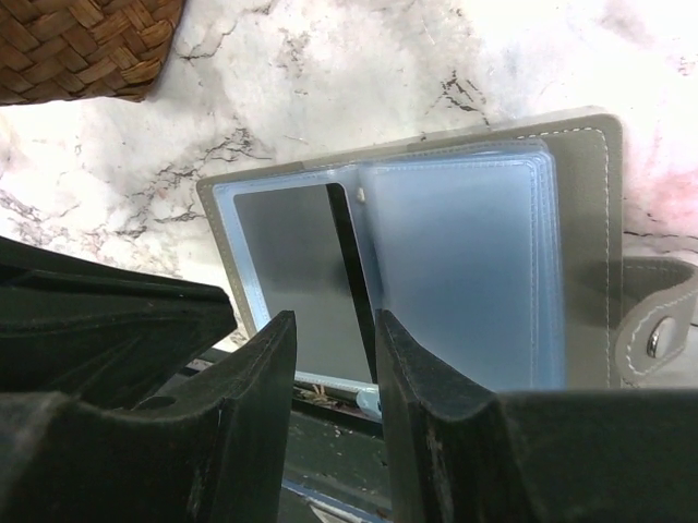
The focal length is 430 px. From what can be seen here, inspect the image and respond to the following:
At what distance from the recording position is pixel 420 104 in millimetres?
134

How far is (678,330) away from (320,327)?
121mm

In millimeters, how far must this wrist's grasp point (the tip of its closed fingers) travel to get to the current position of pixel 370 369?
37

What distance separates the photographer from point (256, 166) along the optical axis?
17.6cm

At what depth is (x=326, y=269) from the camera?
0.164m

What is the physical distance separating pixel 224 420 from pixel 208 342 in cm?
10.5

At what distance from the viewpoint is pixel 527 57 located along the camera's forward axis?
0.115 m

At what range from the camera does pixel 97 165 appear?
23.0cm

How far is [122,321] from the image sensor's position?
0.130 metres

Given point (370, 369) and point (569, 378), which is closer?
point (569, 378)

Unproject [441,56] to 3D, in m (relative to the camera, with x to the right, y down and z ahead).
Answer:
(0.026, -0.061, 0.126)

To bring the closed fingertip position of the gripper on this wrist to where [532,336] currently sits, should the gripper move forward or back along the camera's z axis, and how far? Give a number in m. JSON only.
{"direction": "back", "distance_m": 0.030}

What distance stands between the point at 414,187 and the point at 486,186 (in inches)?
0.93

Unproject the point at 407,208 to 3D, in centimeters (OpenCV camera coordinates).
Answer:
(1.7, -1.7, 13.4)

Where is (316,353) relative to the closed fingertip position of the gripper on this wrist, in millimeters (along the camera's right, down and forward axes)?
(-9, 19, 37)

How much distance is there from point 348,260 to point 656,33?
0.353 feet

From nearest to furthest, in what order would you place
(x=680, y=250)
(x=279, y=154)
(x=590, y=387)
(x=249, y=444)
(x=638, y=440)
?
(x=638, y=440) → (x=249, y=444) → (x=680, y=250) → (x=590, y=387) → (x=279, y=154)

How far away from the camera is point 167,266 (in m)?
0.235

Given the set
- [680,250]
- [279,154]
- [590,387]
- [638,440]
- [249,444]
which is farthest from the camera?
[279,154]

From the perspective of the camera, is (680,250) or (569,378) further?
(569,378)

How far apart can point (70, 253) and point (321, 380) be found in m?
0.205

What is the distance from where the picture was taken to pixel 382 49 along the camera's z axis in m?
0.133

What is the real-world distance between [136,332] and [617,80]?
0.155m

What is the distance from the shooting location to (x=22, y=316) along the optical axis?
0.104 metres

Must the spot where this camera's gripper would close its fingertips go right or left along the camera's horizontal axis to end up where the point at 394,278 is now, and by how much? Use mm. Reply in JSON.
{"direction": "right", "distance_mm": 21}

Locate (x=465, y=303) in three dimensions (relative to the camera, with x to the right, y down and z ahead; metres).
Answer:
(0.034, 0.012, 0.130)

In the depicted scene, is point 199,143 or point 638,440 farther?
point 199,143
